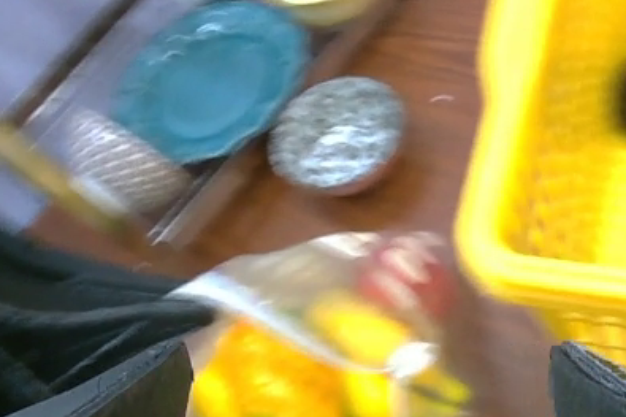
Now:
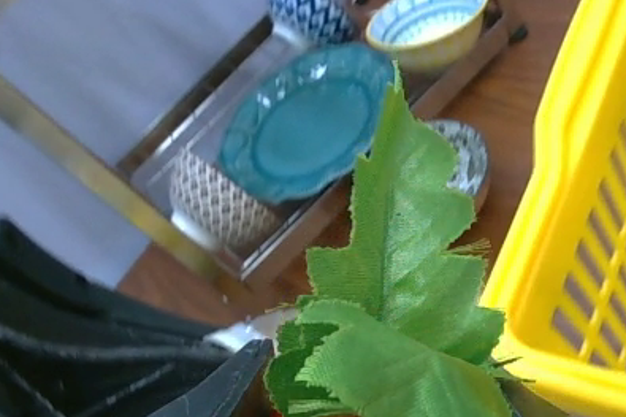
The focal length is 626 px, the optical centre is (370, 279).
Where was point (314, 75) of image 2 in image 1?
[208, 31]
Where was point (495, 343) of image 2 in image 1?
moved
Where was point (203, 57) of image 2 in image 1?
[80, 13]
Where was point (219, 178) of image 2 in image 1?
[128, 137]
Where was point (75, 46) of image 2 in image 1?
out of view
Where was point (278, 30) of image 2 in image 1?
out of view
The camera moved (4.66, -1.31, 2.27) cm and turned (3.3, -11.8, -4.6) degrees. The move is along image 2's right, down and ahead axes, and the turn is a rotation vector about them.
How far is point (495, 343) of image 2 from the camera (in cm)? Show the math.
Match in image 1: it moved, so can't triangulate
Estimated depth ≈ 11.4 cm
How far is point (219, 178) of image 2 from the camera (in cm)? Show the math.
Match in image 1: (128, 137)
Lens distortion: small
Without the rotation = (128, 137) rotated by (-3.3, 11.8, 4.6) degrees = (279, 168)
Parallax in x = 279 - 219 = 60 px
Pixels from centre = 279 - 370 = -91 px
Depth = (focal length · move right - pixels from centre · move ahead) / parallax = (626 · 4.66 - (-91) · 2.27) / 60 = (2917.16 - (-206.57)) / 60 = 3123.73 / 60 = 52.1 cm
